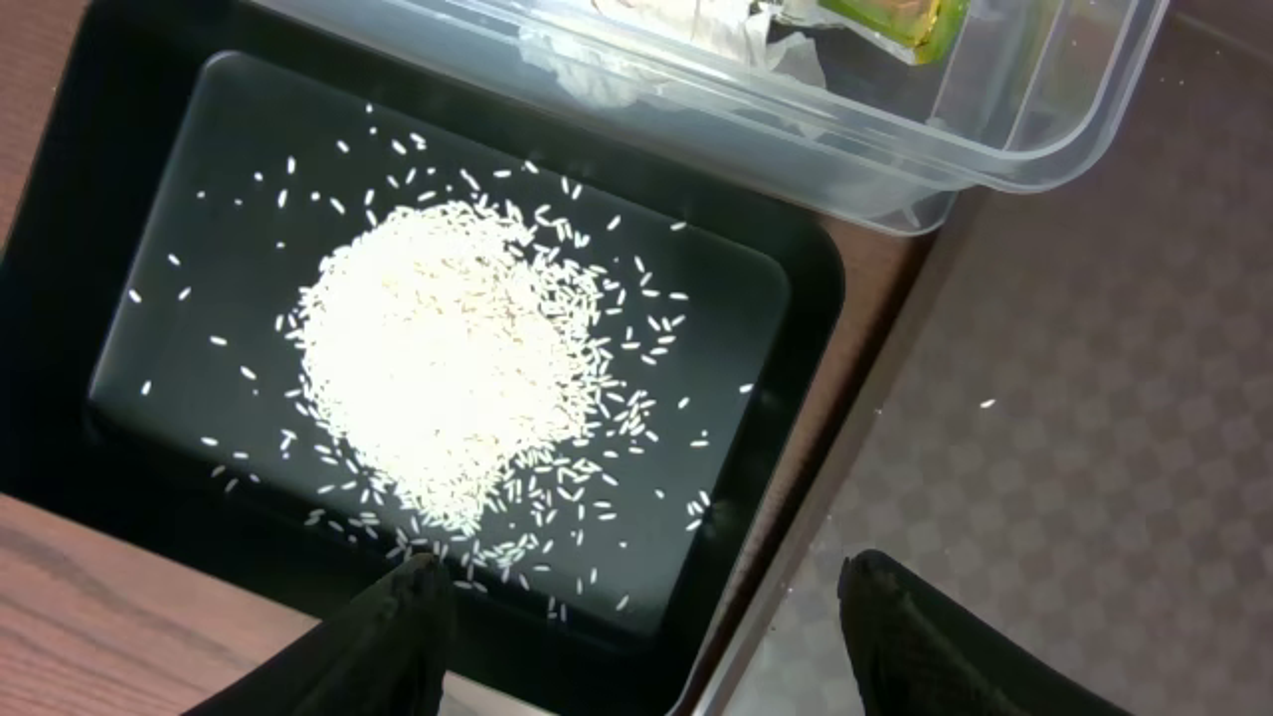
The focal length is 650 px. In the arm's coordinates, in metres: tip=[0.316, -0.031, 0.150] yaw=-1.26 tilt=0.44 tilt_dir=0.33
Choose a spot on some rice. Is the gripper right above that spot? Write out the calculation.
Rice: pixel (448, 378)
Spot straight below the gripper: (641, 440)
Gap right in the image: about -0.076 m
Gap up in the image: about 0.022 m
Image right, in the arm's axes = (cos(yaw), sin(yaw)) = (cos(-1.26), sin(-1.26)) = (0.306, -0.952)
Image up, in the arm's axes = (-sin(yaw), cos(yaw)) = (0.952, 0.306)
Move = gap right * image right + gap up * image up = -0.076 * (0.306, -0.952) + 0.022 * (0.952, 0.306) = (-0.002, 0.079) m
Target = tip + move = (0.316, -0.031) + (-0.002, 0.079) = (0.314, 0.048) m
Length of the move = sqrt((-0.002)^2 + 0.079^2) = 0.079 m
Lined up (within 0.02 m)? 0.079 >= 0.02, so no
